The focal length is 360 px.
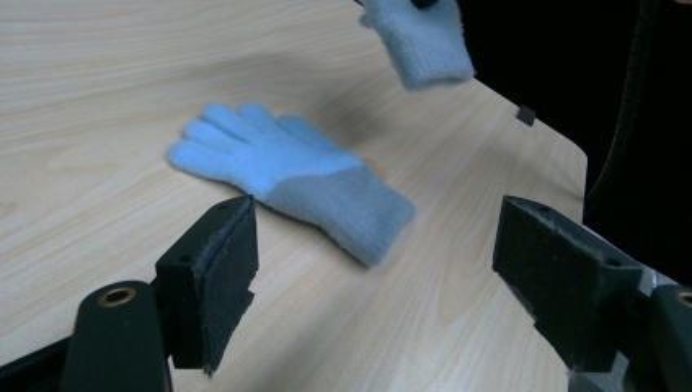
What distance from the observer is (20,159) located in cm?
15.4

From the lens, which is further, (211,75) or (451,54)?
(211,75)

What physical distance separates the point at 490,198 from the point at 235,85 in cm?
20.5

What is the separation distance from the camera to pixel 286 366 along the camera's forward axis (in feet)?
0.445

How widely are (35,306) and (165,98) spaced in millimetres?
134

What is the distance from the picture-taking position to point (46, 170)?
154 mm

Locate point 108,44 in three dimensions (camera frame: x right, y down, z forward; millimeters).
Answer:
(-154, -98, 227)

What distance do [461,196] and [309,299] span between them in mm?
148

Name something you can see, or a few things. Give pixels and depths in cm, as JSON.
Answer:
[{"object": "light blue glove", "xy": [286, 173], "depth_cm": 18.9}]

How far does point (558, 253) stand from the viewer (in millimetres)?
77

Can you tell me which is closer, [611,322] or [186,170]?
[611,322]

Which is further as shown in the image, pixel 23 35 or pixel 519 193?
pixel 519 193

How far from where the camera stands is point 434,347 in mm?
164

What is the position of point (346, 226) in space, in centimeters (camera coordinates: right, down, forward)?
(0.0, 1.5, 17.3)

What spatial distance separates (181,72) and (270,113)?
0.218ft

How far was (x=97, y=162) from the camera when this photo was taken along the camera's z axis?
0.545 feet

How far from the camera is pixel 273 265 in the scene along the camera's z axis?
0.164 m

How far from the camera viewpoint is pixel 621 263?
0.067 meters
